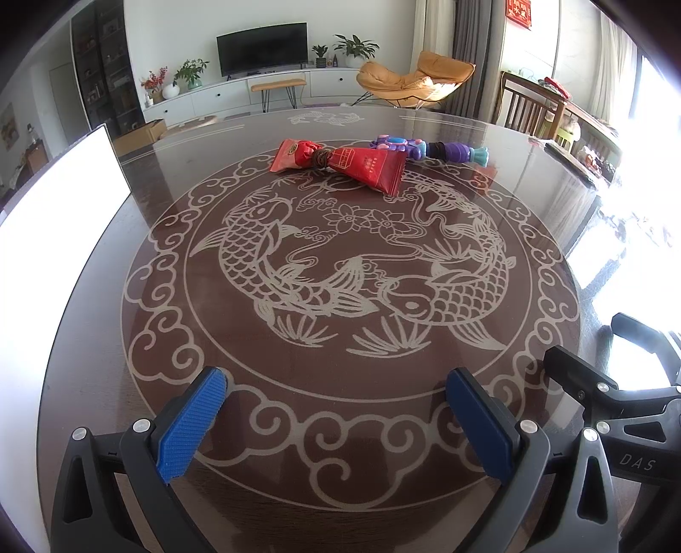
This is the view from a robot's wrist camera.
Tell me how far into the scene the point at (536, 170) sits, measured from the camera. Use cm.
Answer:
27.1
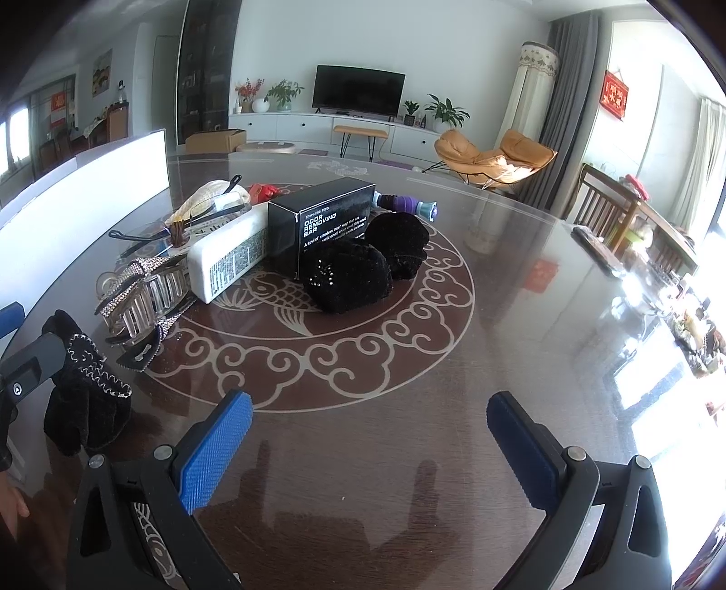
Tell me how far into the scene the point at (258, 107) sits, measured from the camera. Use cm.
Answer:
218.2
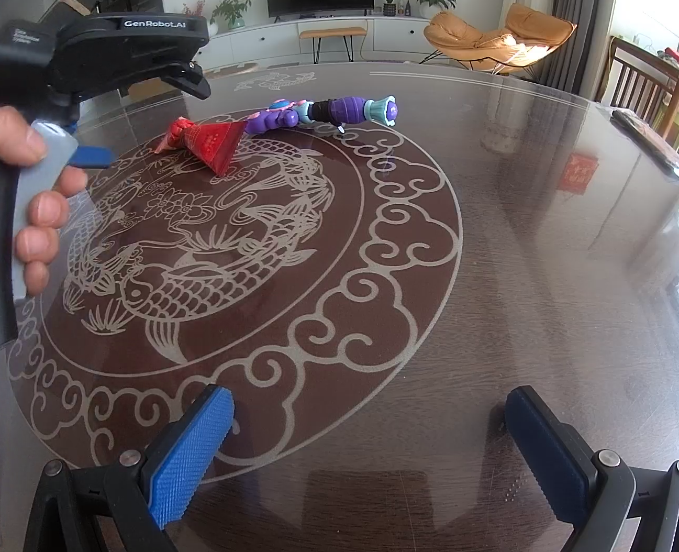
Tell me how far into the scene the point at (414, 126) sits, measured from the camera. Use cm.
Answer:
24.2
